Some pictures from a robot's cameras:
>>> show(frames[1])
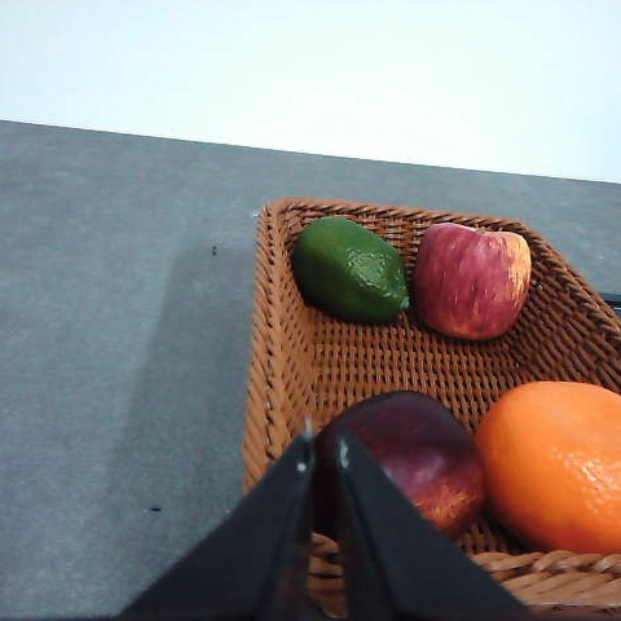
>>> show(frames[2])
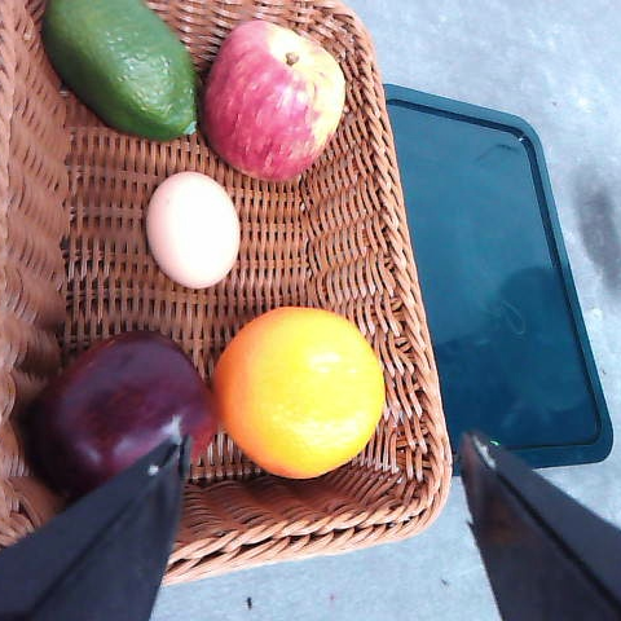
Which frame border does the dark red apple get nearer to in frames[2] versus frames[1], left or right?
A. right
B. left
B. left
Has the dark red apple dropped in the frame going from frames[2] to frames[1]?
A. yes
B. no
A. yes
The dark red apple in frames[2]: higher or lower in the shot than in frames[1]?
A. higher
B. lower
A. higher
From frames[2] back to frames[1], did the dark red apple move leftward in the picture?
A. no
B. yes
A. no
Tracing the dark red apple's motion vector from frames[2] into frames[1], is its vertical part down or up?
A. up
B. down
B. down
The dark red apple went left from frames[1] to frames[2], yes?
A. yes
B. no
A. yes
